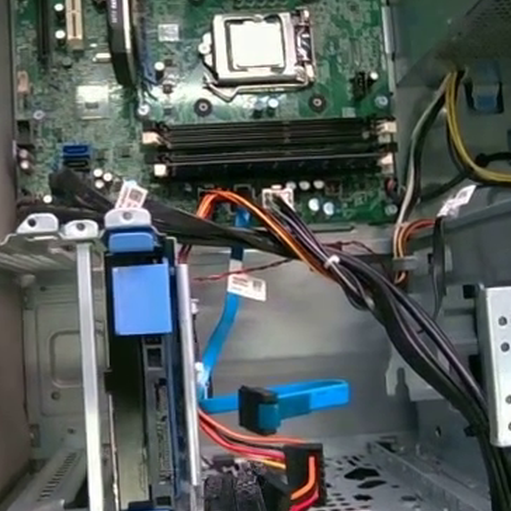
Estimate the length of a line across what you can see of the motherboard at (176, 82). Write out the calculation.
True size ≈ 24.3 cm
Edge pixels: (16, 82), (389, 82)
Apparent size = 389 − 16 = 373 px
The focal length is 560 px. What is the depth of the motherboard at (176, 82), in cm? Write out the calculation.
Distance from the camera = focal length × true size / apparent size = 560 × 24.3 / 373 = 36.5 cm
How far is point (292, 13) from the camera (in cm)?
36.5
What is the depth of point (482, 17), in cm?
29.0
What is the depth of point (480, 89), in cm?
37.8
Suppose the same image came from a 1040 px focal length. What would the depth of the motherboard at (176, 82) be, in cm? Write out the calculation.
Distance from the camera = focal length × true size / apparent size = 1040 × 24.3 / 373 = 67.8 cm
